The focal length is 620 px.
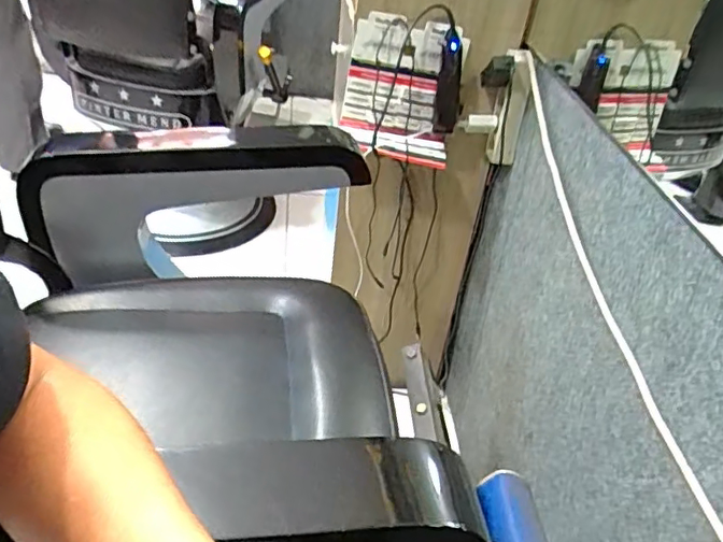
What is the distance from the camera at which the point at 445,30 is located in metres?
1.002

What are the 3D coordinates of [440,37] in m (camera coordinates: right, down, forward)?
(0.129, -0.382, 1.011)

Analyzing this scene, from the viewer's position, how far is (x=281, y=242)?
2033 millimetres

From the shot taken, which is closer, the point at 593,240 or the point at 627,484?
the point at 627,484

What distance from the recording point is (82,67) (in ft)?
5.299

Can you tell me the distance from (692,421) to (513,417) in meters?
0.497

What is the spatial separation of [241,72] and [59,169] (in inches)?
37.46

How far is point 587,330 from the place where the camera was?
2.753 feet

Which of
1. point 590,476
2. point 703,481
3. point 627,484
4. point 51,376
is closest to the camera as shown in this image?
point 51,376

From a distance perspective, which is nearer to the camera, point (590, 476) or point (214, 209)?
point (590, 476)

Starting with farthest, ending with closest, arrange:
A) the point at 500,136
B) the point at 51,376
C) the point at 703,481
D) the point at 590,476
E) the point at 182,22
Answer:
the point at 182,22, the point at 500,136, the point at 590,476, the point at 703,481, the point at 51,376

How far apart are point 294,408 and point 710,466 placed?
43.6 centimetres

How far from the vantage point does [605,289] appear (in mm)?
790

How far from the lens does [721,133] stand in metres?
1.870

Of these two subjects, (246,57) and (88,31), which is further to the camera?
(246,57)

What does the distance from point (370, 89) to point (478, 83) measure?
0.619 feet

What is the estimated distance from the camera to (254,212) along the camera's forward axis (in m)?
1.954

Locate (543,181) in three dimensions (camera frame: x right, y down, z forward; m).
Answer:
(0.297, -0.147, 1.011)

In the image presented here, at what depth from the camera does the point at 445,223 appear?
1.292 metres

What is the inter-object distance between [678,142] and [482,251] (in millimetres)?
898

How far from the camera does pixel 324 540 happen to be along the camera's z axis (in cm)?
39.7

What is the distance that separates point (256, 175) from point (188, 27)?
32.22 inches

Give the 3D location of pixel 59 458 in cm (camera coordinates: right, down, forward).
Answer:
(-16.8, 10.4, 34.5)
